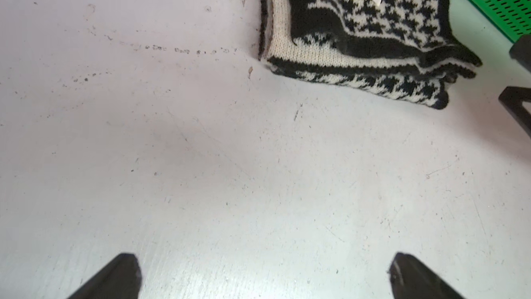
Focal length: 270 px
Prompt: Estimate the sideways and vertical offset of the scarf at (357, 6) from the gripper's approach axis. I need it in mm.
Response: 82 mm right / 64 mm up

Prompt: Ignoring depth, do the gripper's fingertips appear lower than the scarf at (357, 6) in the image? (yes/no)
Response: Yes

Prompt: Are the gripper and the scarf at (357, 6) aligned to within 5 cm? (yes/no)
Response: No

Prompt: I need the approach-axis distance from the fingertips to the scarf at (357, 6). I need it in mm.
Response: 188 mm

